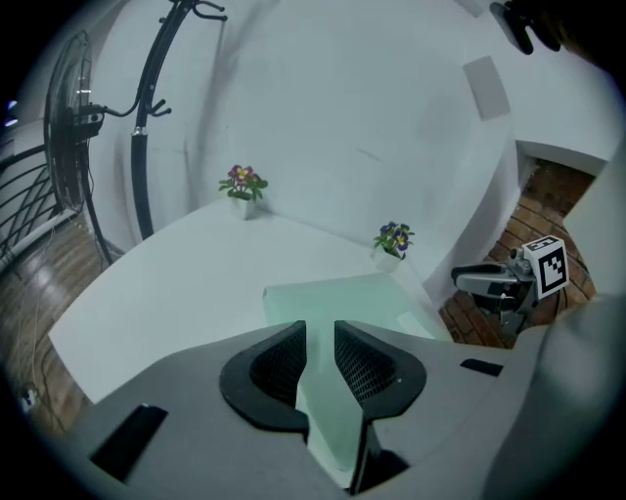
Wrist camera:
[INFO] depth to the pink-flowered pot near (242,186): 13.8 inches
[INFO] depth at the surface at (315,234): 19.7 inches
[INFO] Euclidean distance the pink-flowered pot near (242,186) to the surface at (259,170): 5.5 inches
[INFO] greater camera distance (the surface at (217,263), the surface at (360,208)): the surface at (360,208)
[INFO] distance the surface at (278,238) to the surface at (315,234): 5.6 inches
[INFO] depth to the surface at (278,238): 15.9 inches
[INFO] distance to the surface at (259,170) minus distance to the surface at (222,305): 9.8 inches
